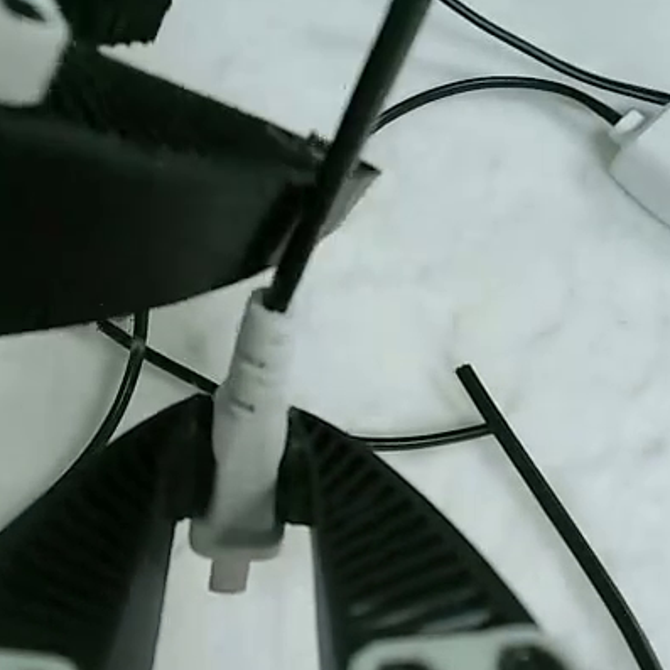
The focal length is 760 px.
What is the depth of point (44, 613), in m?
0.09
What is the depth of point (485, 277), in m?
0.24
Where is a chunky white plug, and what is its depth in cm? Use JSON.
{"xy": [240, 530], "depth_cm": 12.9}
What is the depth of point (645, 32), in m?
0.27
